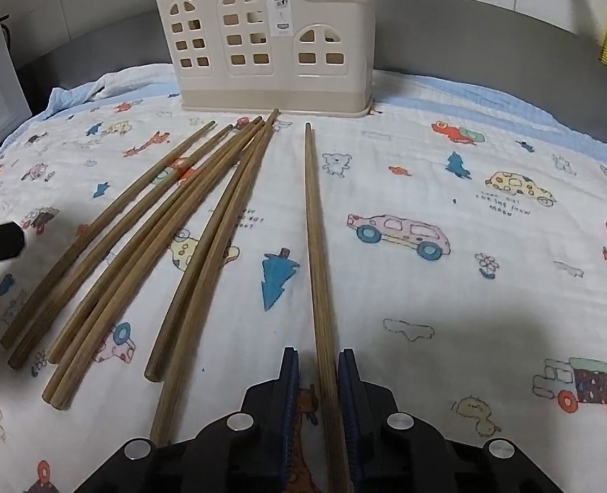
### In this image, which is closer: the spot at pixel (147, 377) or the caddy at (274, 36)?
the spot at pixel (147, 377)

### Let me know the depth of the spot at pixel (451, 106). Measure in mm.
288 millimeters

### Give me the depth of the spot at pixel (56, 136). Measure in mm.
343 millimeters

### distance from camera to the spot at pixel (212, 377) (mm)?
124 millimeters

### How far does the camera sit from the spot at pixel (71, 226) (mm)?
202 millimeters

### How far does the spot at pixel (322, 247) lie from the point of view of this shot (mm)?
167 millimeters

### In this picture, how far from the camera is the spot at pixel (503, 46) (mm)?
264 millimeters

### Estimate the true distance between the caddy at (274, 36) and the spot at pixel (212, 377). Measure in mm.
247 millimeters

